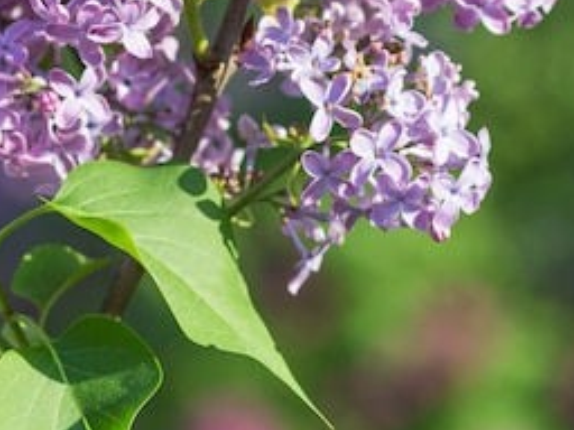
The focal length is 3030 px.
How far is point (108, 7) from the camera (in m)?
0.52
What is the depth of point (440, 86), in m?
0.52
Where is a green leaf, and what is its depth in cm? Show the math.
Location: (178, 251)
Edge pixels: (95, 162), (323, 419)
Size in pixels = sqrt((323 - 95)^2 + (419 - 162)^2) = 344 px
Real size ≈ 5.7 cm
Depth = focal length * real size / size in pixels = 3030 * 5.7 / 344 = 50.2 cm
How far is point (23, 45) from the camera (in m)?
0.53
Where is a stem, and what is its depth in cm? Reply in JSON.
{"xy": [205, 86], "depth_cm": 54.5}
